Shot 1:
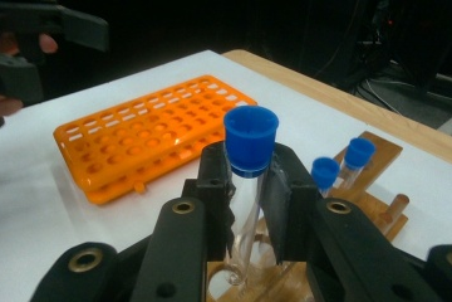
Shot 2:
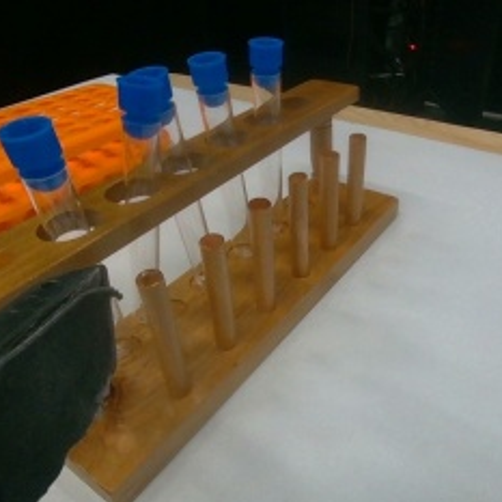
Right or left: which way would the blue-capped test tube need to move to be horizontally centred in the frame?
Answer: right
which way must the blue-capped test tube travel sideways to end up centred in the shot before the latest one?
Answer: left
